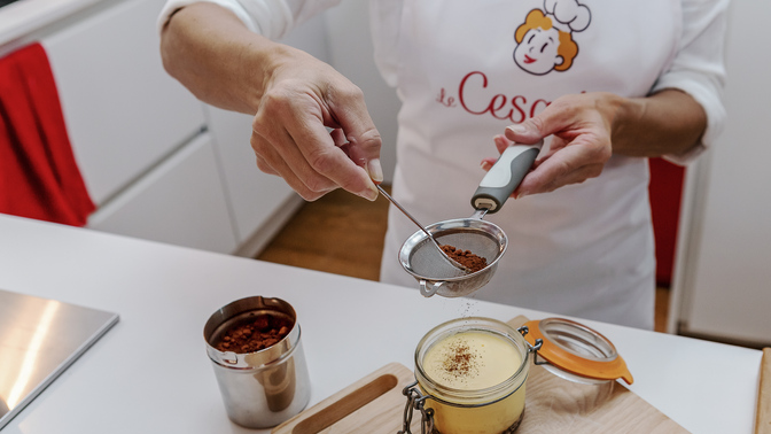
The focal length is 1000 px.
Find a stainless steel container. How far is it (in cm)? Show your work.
Location: (259, 369)
Endpoints: (242, 299), (273, 426)
Span in the image = √((273 - 242)² + (426 - 299)²) = 131 px
True span ≈ 9.9 cm
Distance = focal length × true span / span in the image = 1000 × 9.9 / 131 = 75.6 cm
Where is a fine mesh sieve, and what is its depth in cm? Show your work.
Location: (468, 232)
Endpoints: (422, 294), (539, 141)
Span in the image = √((539 - 422)² + (294 - 141)²) = 193 px
True span ≈ 15.0 cm
Distance = focal length × true span / span in the image = 1000 × 15.0 / 193 = 77.7 cm
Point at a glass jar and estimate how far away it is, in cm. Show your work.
Location: (496, 377)
Endpoints: (404, 407), (608, 340)
Span in the image = √((608 - 404)² + (407 - 340)²) = 215 px
True span ≈ 15.9 cm
Distance = focal length × true span / span in the image = 1000 × 15.9 / 215 = 74.0 cm
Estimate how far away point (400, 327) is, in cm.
86.6
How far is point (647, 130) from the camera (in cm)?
92.6
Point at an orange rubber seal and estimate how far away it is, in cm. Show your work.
Location: (575, 359)
Endpoints: (524, 333), (632, 379)
Span in the image = √((632 - 524)² + (379 - 333)²) = 117 px
True span ≈ 9.0 cm
Distance = focal length × true span / span in the image = 1000 × 9.0 / 117 = 76.9 cm
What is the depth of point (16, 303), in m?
0.89
